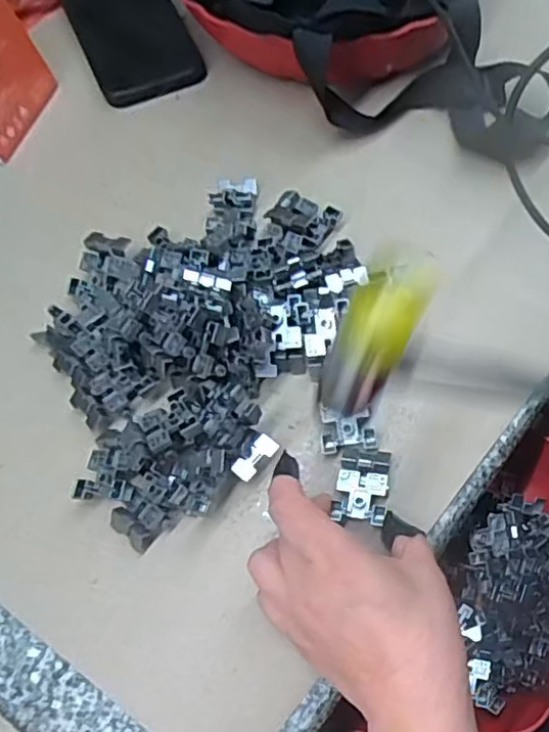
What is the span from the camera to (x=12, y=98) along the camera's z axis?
1.839 feet

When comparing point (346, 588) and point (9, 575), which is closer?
point (346, 588)

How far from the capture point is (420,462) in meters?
0.347

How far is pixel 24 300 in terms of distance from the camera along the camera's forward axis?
0.478m

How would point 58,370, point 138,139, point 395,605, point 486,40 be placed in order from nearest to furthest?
point 395,605, point 58,370, point 138,139, point 486,40

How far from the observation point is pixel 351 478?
33.9 centimetres

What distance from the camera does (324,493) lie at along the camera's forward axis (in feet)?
1.105

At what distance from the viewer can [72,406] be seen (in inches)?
16.23

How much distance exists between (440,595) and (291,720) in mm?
104

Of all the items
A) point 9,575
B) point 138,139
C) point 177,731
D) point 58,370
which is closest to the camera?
point 177,731

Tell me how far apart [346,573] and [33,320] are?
293 mm

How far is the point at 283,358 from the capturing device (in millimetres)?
398

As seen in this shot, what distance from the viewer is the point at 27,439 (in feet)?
1.362

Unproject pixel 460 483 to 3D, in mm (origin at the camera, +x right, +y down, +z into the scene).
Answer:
(109, 71, 337)

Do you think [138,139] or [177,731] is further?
[138,139]

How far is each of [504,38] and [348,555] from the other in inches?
21.45

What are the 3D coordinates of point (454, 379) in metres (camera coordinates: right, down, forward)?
(0.113, 0.012, 0.370)

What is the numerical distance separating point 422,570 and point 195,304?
202 millimetres

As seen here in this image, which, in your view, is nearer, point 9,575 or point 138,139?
point 9,575

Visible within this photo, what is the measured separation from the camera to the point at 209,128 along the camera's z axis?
0.537 metres

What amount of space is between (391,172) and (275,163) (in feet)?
0.277

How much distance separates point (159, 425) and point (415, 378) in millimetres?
149

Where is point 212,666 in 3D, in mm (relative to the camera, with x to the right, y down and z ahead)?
(-31, 160, 310)
